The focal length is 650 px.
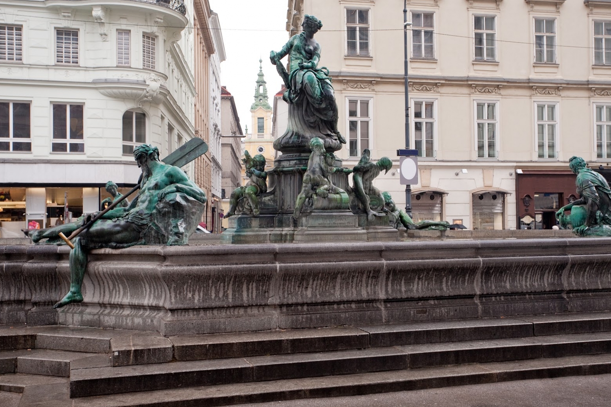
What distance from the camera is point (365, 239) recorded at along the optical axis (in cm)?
906

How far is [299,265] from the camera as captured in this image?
6052mm

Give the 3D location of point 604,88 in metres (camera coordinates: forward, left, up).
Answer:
(32.76, -15.01, 5.80)

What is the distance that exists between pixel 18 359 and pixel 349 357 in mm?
2830

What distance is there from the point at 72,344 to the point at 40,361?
330 millimetres

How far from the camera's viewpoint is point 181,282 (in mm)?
5770

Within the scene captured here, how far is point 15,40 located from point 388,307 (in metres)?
26.0

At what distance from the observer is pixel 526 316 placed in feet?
22.2

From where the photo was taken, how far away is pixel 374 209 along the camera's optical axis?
32.4 ft

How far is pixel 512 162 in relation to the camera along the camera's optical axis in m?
31.6

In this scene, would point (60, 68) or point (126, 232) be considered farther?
point (60, 68)

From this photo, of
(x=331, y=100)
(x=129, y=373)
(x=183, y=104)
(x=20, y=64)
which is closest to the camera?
(x=129, y=373)

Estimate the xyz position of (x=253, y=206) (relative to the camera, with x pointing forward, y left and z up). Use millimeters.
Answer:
(9307, 737, -44)

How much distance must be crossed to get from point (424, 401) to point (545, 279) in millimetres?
2653

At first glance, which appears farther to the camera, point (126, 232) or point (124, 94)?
point (124, 94)

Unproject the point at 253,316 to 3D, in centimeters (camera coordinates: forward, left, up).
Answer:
(599, 47, -104)

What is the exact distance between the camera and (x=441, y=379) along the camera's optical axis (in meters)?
5.39

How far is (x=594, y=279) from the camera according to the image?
7.20 metres

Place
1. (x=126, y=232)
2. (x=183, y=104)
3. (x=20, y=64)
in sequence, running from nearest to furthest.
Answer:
1. (x=126, y=232)
2. (x=20, y=64)
3. (x=183, y=104)

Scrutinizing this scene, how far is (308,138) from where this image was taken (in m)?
9.57

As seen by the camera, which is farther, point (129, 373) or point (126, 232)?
point (126, 232)

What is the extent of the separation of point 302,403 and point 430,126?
27420 millimetres

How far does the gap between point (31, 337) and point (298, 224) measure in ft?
13.4
